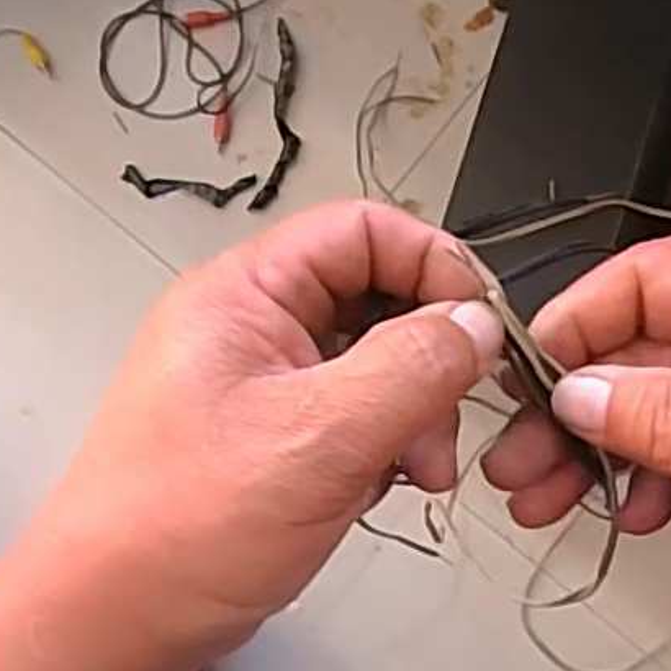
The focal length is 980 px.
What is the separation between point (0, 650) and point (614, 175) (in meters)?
0.502

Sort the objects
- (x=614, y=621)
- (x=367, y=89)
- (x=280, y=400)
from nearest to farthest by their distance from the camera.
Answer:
(x=280, y=400), (x=614, y=621), (x=367, y=89)

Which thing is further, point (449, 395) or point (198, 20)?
point (198, 20)

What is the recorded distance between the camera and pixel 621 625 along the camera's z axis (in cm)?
68.8

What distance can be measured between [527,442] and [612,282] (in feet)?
0.154

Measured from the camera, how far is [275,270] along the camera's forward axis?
23.0cm

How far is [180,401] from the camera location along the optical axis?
0.687 feet

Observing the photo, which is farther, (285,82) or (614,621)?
(285,82)

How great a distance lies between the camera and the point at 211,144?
76.5 cm

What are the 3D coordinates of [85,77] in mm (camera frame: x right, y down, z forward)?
(-199, -205, 782)

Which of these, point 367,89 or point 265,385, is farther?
point 367,89

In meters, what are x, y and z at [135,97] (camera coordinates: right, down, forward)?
(-0.159, -0.189, 0.780)

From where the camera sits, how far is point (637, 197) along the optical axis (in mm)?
617

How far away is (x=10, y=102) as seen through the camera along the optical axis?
785mm

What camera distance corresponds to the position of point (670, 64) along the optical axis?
24.24 inches

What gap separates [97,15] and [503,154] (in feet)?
1.201

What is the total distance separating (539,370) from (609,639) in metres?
0.509

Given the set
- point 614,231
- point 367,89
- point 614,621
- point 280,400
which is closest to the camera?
point 280,400

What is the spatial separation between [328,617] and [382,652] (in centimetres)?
4.6

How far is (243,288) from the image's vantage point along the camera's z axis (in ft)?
0.740

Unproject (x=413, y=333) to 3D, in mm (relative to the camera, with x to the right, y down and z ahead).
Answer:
(17, -1, 218)

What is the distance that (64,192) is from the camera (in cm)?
77.3

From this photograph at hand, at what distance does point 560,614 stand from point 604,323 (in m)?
0.503
